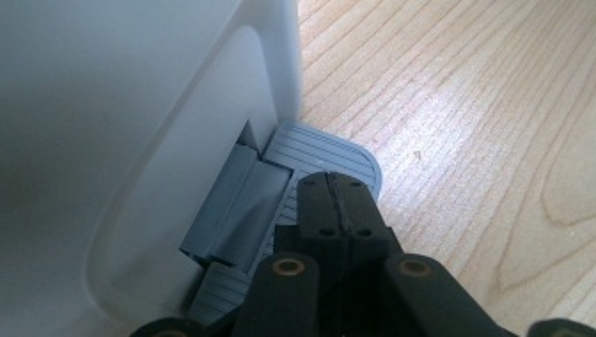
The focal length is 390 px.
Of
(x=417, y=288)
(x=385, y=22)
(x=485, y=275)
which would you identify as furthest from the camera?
(x=385, y=22)

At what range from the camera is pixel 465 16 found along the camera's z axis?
164mm

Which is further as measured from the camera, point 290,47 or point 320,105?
point 320,105

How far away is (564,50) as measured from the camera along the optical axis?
151 mm

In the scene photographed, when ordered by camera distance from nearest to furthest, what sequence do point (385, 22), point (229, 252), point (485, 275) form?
1. point (229, 252)
2. point (485, 275)
3. point (385, 22)

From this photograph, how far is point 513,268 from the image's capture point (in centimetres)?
11.5

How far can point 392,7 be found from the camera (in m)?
0.17

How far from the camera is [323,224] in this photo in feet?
0.26

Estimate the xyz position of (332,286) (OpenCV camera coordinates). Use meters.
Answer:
(0.007, 0.024, 0.077)

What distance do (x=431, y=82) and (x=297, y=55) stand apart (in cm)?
6.4

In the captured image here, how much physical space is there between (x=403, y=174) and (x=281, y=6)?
70 millimetres

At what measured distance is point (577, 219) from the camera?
0.12 metres

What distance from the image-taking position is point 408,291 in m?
0.06

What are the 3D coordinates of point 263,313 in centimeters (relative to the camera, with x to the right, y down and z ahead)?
(-0.5, 2.2, 5.7)

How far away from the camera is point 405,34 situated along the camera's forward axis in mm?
162

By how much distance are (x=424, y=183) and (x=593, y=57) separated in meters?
0.09

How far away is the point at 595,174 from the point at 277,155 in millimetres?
104

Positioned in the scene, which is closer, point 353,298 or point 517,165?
point 353,298

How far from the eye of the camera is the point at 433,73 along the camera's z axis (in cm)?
15.1

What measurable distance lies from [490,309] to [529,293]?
0.041 feet

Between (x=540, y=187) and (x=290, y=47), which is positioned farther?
(x=540, y=187)

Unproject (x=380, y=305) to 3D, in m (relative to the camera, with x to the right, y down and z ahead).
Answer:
(0.016, 0.027, 0.074)
